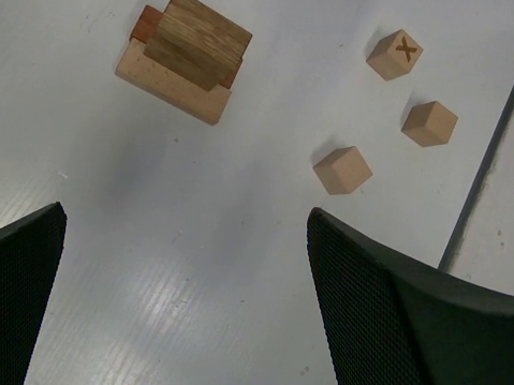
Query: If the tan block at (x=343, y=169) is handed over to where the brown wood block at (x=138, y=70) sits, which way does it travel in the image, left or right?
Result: left
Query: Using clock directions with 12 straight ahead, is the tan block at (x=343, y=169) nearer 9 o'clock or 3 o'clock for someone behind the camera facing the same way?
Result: 3 o'clock
